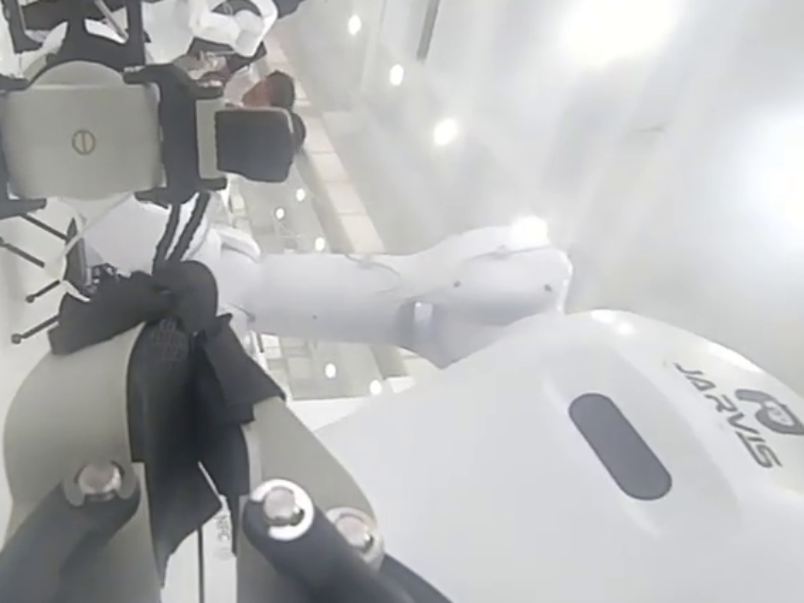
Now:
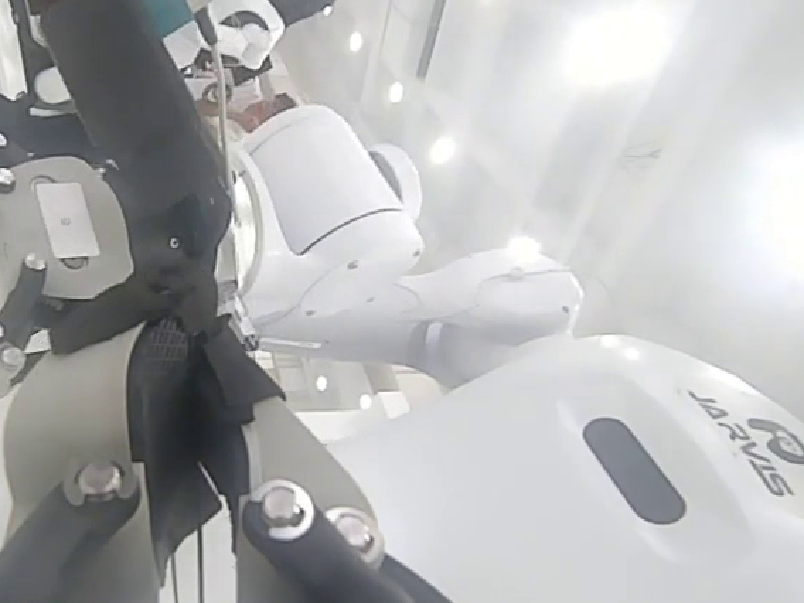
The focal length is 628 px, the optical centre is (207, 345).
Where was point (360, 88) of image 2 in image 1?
[359, 72]
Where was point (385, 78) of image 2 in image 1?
[385, 61]
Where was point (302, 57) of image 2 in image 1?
[299, 43]
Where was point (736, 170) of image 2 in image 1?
[743, 142]
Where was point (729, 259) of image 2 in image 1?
[737, 233]
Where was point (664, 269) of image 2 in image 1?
[671, 245]
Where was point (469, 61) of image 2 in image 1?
[468, 41]
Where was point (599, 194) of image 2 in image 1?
[603, 171]
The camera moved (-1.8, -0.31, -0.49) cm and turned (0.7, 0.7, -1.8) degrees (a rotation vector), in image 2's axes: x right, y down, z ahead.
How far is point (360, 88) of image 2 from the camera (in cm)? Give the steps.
Same point in image 1: (359, 72)
Lens distortion: small
With the camera's turn undone = (359, 72) rotated by (-0.7, -0.7, 1.8) degrees = (358, 87)
Parallax in x = 358 - 360 = -2 px, too small to triangulate
Depth ≈ 623.8 cm
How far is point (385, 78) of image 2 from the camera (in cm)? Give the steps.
Same point in image 1: (385, 61)
Lens distortion: small
With the camera's turn undone = (385, 61) rotated by (-0.7, -0.7, 1.8) degrees = (384, 77)
Parallax in x = 384 - 385 = -1 px, too small to triangulate
Depth ≈ 596.3 cm
